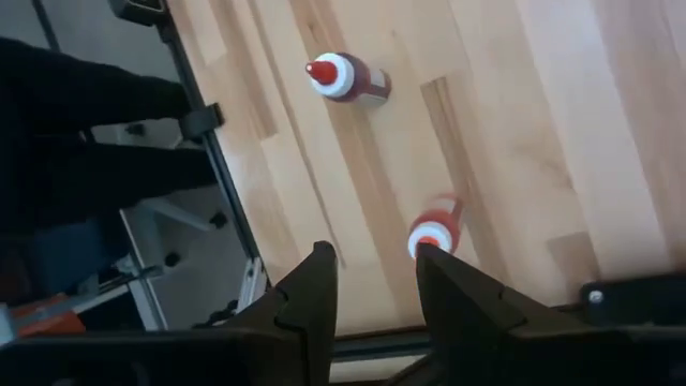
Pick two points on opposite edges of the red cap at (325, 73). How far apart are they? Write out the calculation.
Actual span ≈ 1.9 cm
Opposite edges: (308, 73), (337, 73)
Span in the image = 337 − 308 = 29 px
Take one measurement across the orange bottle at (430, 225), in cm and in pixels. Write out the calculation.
Actual span ≈ 3.2 cm
Opposite edges: (412, 223), (459, 230)
Span in the image = √((459 − 412)² + (230 − 223)²) = 48 px
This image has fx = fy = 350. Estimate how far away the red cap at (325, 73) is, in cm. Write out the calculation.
Depth = focal length × actual span / span in the image = 350 × 1.9 / 29 = 22.9 cm
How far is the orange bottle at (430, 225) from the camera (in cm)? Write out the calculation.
Depth = focal length × actual span / span in the image = 350 × 3.2 / 48 = 23.3 cm
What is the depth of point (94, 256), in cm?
126.6
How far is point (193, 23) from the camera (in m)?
0.383
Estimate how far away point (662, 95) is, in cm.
24.1
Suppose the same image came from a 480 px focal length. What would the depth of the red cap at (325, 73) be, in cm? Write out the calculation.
Depth = focal length × actual span / span in the image = 480 × 1.9 / 29 = 31.4 cm
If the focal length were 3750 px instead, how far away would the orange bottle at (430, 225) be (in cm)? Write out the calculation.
Depth = focal length × actual span / span in the image = 3750 × 3.2 / 48 = 250.0 cm
